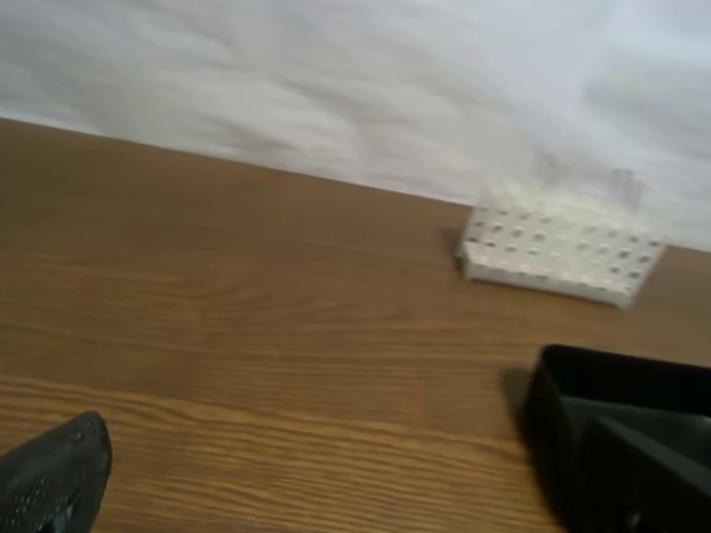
How much deeper does the rack near x=560, y=243 sit in the image than the spot at x=256, y=416 (mm)?
About 177 millimeters

The rack near x=560, y=243 to the spot at x=256, y=416, how far (mm)?
About 336 millimeters

Distance of the spot at x=489, y=322 from the lens (mm)?
About 439 millimeters

Identify the one closer to the camera: the spot at x=99, y=376 or the spot at x=588, y=95.
The spot at x=99, y=376

Tell me: the spot at x=160, y=367 or the spot at x=431, y=105, which is nearer the camera?
The spot at x=160, y=367

Could you work out the distance between the spot at x=58, y=122 and the spot at x=99, y=376 (mm)?
About 429 millimeters

please estimate depth for the spot at x=58, y=122
Answer in mm.
About 576 millimeters

